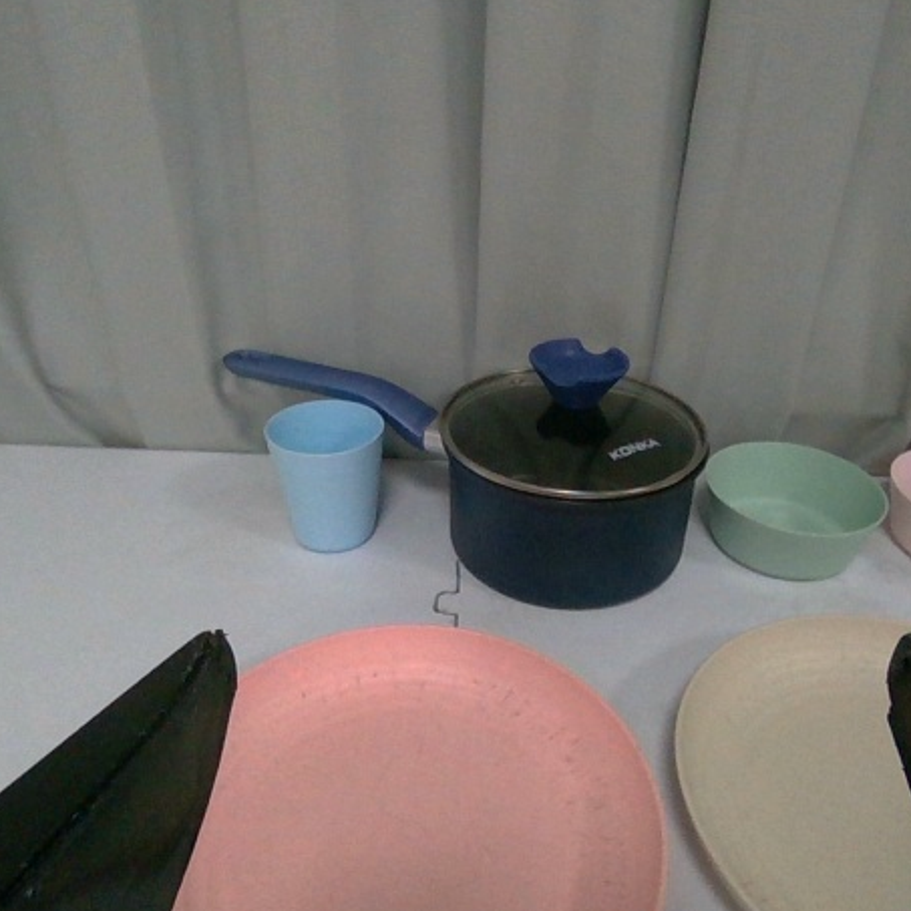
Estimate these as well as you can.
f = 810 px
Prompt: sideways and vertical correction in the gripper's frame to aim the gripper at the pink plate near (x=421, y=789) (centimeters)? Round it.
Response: Left: 3 cm, down: 25 cm

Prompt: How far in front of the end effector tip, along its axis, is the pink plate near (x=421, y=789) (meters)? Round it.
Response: Approximately 0.18 m

